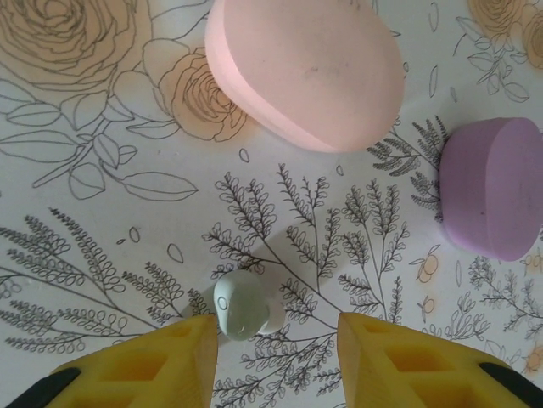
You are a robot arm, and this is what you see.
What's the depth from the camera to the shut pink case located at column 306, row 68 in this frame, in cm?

approximately 8.2 cm

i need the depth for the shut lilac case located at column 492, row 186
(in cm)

approximately 12.3 cm

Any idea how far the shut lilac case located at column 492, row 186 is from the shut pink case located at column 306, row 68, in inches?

approximately 3.5 in

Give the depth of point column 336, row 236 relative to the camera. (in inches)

approximately 5.0 in

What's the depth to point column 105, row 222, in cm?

approximately 9.1 cm

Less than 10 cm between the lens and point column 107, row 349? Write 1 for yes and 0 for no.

1

